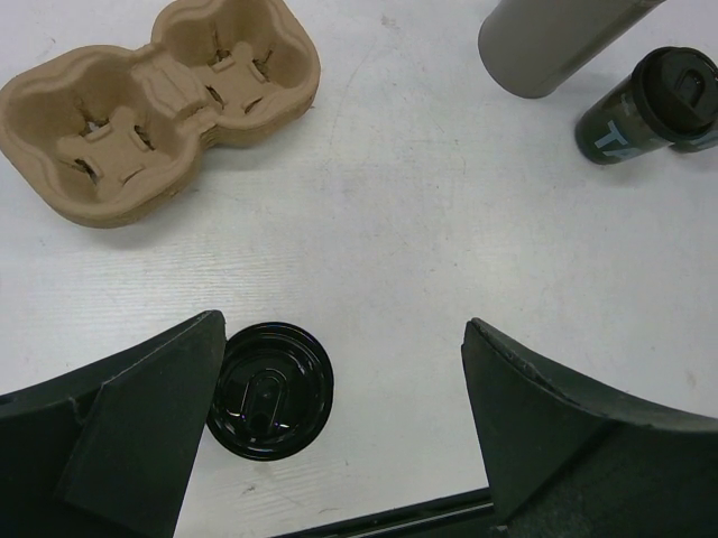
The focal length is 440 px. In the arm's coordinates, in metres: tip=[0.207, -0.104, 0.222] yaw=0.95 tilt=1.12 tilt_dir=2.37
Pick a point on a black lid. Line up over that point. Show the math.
Black lid: at (270, 409)
Going straight down, the gripper lands at: (280, 347)
Error right in the picture ≈ -0.006 m
Error up in the picture ≈ -0.043 m
Picture right, in the arm's axes = (cos(yaw), sin(yaw)) = (cos(0.95), sin(0.95)) = (0.582, 0.813)
Picture up, in the arm's axes = (-sin(yaw), cos(yaw)) = (-0.813, 0.582)
Move = error right * picture right + error up * picture up = -0.006 * (0.582, 0.813) + (-0.043) * (-0.813, 0.582) = (0.031, -0.030) m
New position = tip + move = (0.207, -0.104) + (0.031, -0.030) = (0.238, -0.134) m
Length of the move = sqrt(0.031^2 + (-0.030)^2) = 0.043 m
Already lined up (within 0.02 m)? 0.043 >= 0.02, so no
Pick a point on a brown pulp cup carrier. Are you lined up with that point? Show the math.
Brown pulp cup carrier: at (108, 128)
Going straight down, the gripper lands at: (280, 347)
Error right in the picture ≈ -0.130 m
Error up in the picture ≈ 0.151 m
Picture right, in the arm's axes = (cos(yaw), sin(yaw)) = (cos(0.95), sin(0.95)) = (0.582, 0.813)
Picture up, in the arm's axes = (-sin(yaw), cos(yaw)) = (-0.813, 0.582)
Move = error right * picture right + error up * picture up = -0.130 * (0.582, 0.813) + 0.151 * (-0.813, 0.582) = (-0.198, -0.018) m
New position = tip + move = (0.207, -0.104) + (-0.198, -0.018) = (0.009, -0.122) m
Length of the move = sqrt((-0.198)^2 + (-0.018)^2) = 0.199 m
Lined up (within 0.02 m)? 0.199 >= 0.02, so no
